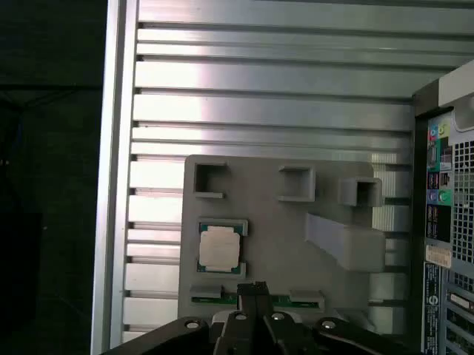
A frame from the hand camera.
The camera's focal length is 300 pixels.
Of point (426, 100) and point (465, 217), point (426, 100) is lower.
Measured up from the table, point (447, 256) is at 5.2 cm.
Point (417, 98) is 2.1 cm above the table.
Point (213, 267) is 1.8 cm above the table.
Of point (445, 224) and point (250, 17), point (250, 17) is lower.
